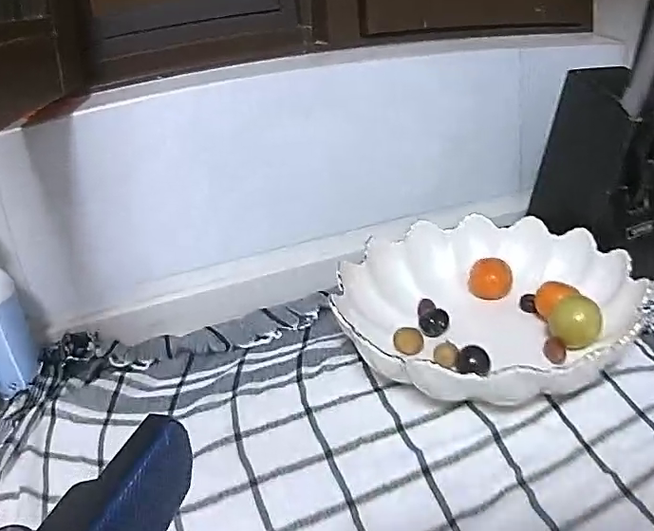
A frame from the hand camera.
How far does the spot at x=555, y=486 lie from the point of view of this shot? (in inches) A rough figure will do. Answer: 14
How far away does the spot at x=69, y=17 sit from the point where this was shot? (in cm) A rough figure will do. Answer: 48
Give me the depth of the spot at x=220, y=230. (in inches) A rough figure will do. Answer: 24
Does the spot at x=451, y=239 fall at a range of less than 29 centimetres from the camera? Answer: Nope
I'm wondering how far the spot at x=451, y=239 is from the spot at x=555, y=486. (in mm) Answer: 319
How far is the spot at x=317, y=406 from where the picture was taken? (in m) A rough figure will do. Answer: 0.48
